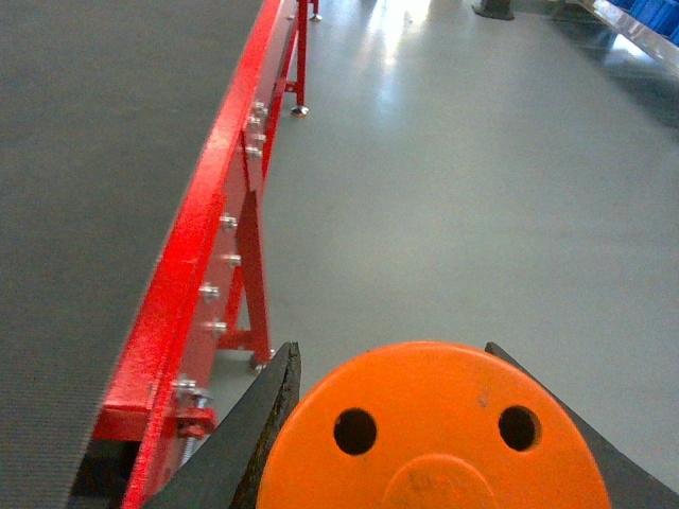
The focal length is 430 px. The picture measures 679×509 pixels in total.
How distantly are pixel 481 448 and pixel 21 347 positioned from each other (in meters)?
0.331

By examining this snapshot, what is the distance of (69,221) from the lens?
372 mm

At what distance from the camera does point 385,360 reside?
2.57 inches

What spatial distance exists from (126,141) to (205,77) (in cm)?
17.9

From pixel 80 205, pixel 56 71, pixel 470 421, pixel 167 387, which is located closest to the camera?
pixel 470 421

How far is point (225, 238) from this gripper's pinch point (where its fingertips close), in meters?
0.340

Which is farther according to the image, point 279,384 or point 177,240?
point 177,240

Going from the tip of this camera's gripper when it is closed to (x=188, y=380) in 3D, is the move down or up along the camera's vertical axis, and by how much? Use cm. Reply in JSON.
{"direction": "down", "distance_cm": 5.9}

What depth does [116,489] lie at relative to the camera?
0.241 m

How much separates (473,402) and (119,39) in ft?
2.528

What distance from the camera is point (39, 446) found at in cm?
24.9

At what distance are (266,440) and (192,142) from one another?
1.527 ft

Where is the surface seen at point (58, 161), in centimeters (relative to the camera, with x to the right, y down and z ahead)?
(-29.0, -10.4, 42.5)

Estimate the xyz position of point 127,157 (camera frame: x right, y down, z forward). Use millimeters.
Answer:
(-229, -113, 443)

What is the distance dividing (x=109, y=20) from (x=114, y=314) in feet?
1.980

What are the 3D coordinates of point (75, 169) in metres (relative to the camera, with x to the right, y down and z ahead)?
(-0.269, -0.096, 0.421)

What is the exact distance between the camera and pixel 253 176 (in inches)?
22.32

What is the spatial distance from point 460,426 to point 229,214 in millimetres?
405

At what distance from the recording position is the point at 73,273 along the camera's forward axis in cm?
33.4

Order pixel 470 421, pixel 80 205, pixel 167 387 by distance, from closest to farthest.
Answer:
pixel 470 421 < pixel 167 387 < pixel 80 205

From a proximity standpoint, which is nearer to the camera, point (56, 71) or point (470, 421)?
point (470, 421)

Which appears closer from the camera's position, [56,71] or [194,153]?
[194,153]

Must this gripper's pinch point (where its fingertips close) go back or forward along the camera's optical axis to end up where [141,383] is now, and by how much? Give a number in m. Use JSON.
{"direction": "forward", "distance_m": 0.167}

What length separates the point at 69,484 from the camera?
0.239 m

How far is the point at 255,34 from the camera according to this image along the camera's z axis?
0.686 meters

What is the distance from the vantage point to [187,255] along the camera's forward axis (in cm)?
34.8

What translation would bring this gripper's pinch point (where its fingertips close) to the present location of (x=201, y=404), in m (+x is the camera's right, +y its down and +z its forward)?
(-0.114, 0.079, 0.207)
